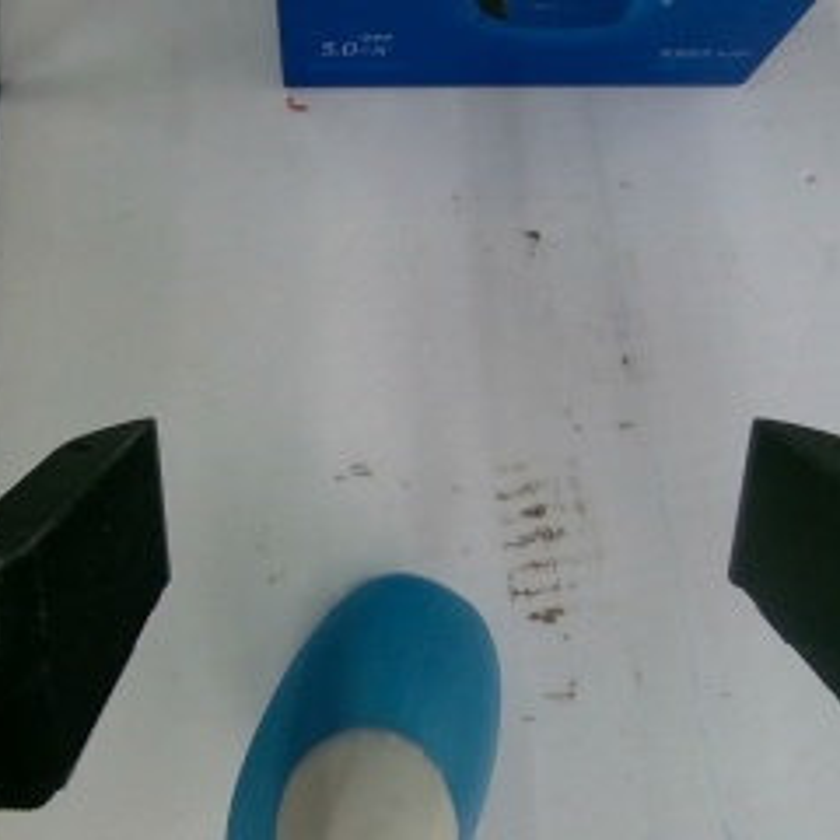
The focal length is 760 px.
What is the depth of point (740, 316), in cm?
37.1
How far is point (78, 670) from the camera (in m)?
0.075
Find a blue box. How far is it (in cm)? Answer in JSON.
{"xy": [358, 43], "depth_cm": 35.1}
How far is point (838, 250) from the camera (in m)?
0.384
